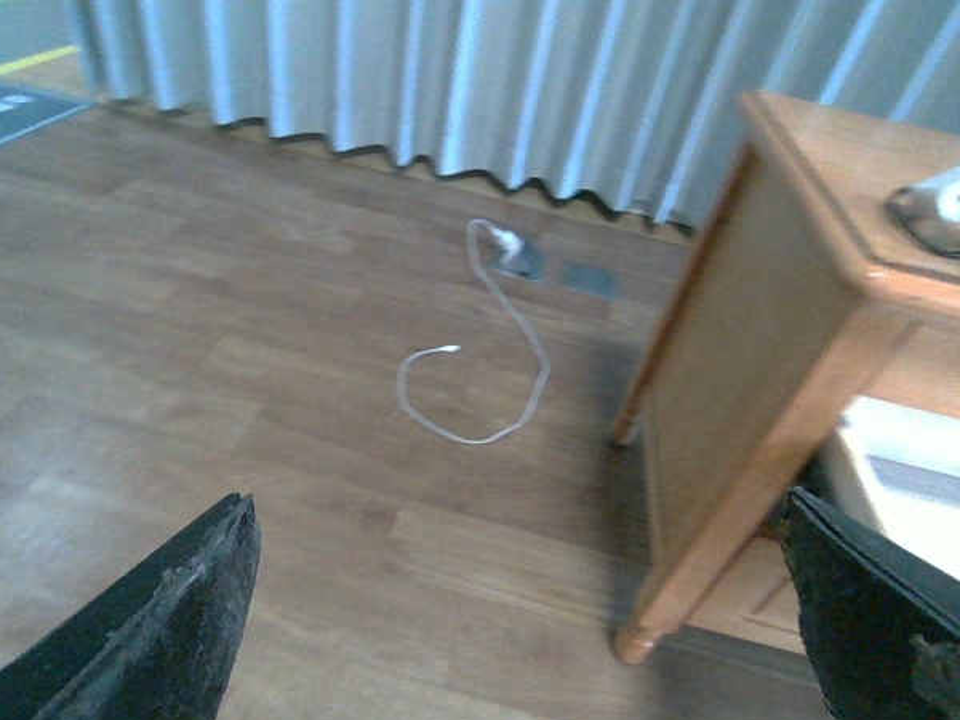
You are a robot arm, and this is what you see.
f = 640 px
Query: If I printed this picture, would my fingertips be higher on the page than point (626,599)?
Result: Yes.
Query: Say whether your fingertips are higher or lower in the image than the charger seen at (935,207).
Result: The fingertips are lower in the image.
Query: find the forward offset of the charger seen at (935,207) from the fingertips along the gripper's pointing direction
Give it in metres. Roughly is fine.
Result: Around 0.32 metres to go.
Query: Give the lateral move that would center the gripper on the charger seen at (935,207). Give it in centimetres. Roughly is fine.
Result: That's 29 centimetres right.
